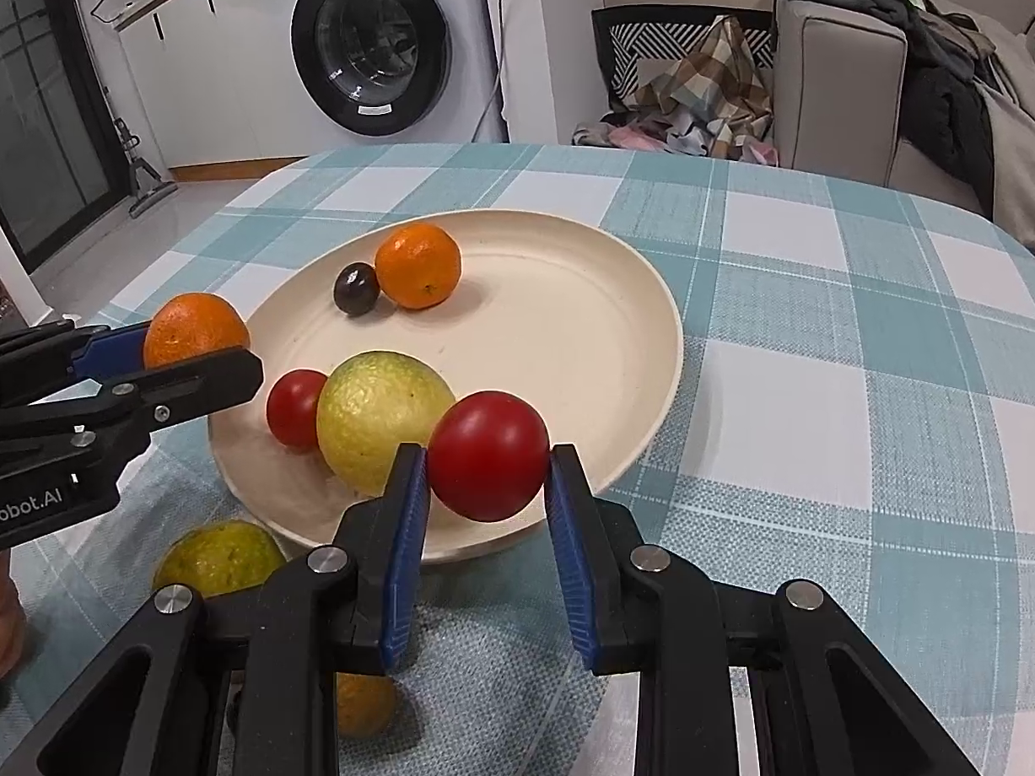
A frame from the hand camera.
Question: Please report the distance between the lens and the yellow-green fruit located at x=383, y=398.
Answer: 15.2 centimetres

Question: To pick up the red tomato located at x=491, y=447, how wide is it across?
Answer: 2.7 centimetres

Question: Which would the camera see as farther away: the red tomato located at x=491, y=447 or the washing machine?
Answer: the washing machine

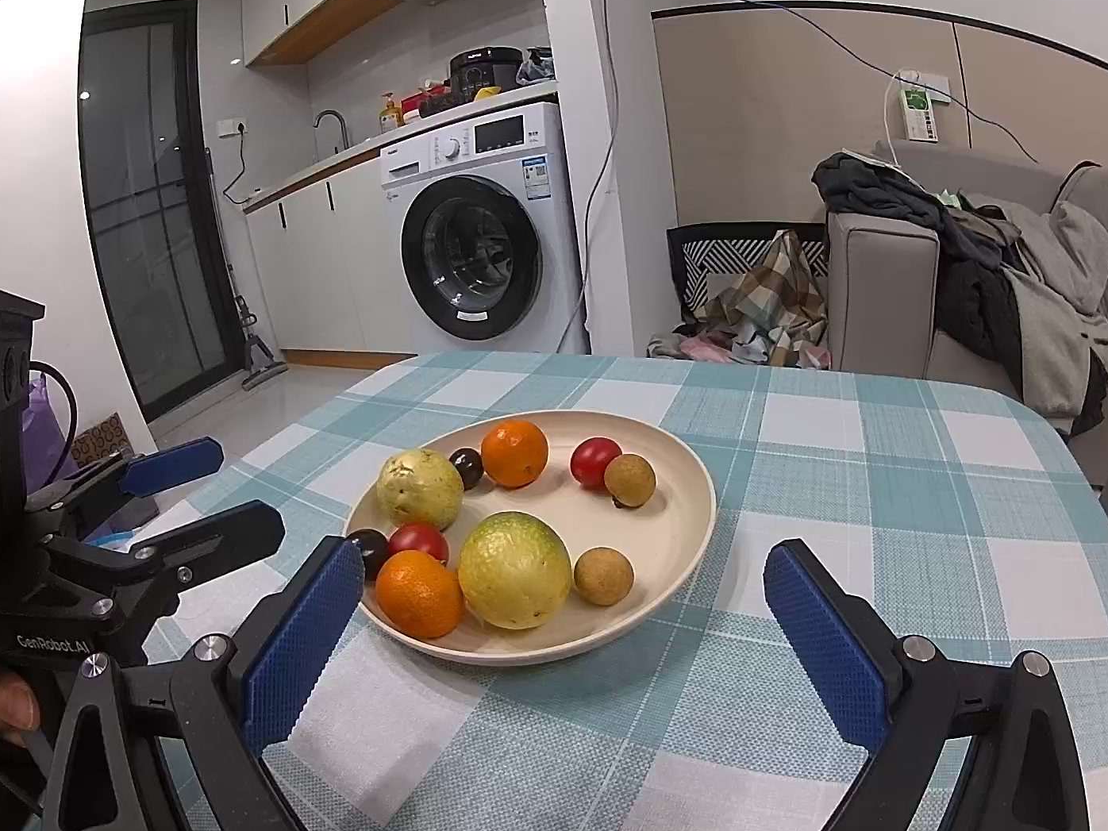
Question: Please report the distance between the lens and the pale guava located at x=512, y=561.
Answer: 18.2 centimetres

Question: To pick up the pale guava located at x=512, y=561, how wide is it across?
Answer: 4.8 centimetres

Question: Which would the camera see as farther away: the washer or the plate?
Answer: the washer

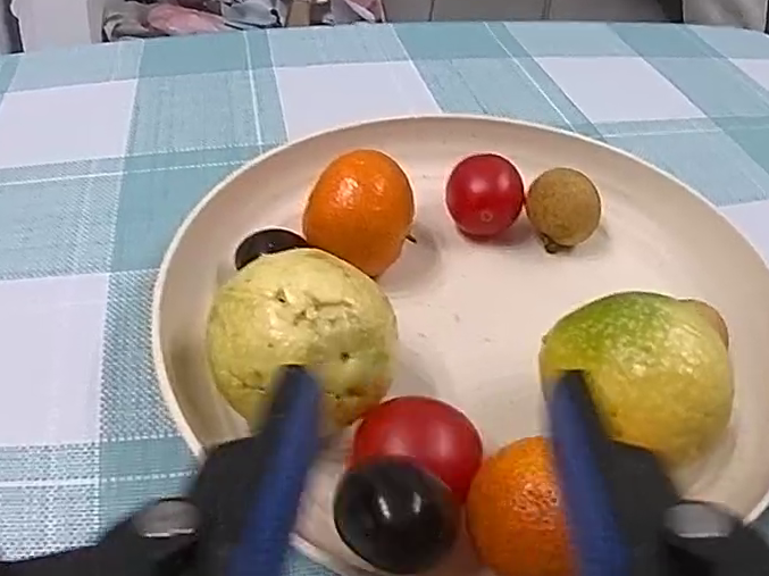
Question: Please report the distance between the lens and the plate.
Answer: 22.9 centimetres

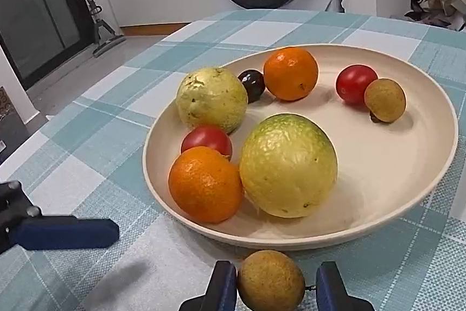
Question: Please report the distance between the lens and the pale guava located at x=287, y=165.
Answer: 14.4 centimetres

